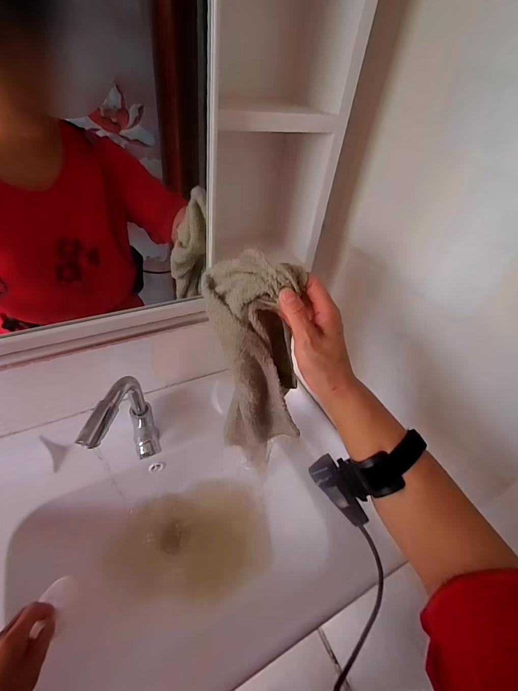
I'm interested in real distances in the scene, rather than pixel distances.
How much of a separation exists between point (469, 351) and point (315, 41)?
417mm

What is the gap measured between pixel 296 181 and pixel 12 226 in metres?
0.545

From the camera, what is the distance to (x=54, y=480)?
60.6 cm

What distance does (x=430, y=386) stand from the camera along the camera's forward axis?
1.566 ft

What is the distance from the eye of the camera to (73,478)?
2.047 ft

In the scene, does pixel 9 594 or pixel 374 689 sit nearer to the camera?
pixel 9 594

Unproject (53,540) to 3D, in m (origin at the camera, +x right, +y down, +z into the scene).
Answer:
(-0.347, 0.329, 0.556)

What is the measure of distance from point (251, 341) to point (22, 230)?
567 mm

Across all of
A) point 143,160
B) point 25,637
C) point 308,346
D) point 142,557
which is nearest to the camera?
point 308,346

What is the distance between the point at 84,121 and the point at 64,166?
0.747m

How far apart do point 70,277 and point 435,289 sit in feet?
2.310

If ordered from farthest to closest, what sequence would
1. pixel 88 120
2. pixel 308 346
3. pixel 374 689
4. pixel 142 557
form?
pixel 88 120 → pixel 374 689 → pixel 142 557 → pixel 308 346

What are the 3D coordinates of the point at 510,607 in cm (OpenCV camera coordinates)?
(19.5, 20.3, 25.5)

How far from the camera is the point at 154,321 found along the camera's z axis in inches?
17.78

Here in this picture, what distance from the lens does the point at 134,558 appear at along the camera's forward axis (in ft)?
2.003

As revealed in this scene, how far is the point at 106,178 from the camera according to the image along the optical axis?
67.7 cm

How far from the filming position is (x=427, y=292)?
1.457 ft

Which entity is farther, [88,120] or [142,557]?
[88,120]

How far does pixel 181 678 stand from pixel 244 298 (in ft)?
1.734

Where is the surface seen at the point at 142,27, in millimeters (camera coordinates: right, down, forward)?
(-384, -1051, 1089)

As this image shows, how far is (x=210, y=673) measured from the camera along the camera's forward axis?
0.458m

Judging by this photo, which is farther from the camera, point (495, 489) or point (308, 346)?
point (495, 489)

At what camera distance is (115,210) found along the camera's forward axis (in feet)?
2.377
